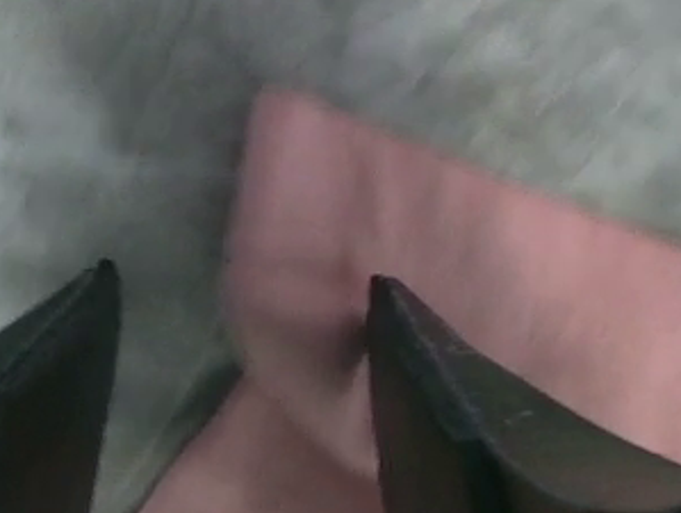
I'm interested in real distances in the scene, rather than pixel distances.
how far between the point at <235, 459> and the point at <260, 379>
21 millimetres
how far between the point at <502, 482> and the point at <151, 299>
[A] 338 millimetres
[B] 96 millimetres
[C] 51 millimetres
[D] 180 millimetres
B
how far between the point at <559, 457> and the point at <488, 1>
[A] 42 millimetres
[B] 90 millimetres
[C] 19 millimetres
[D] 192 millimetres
B
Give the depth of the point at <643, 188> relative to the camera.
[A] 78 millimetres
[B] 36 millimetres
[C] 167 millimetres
C
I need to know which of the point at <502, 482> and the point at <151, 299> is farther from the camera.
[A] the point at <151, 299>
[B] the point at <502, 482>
A
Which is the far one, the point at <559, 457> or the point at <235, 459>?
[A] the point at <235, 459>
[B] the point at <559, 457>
A
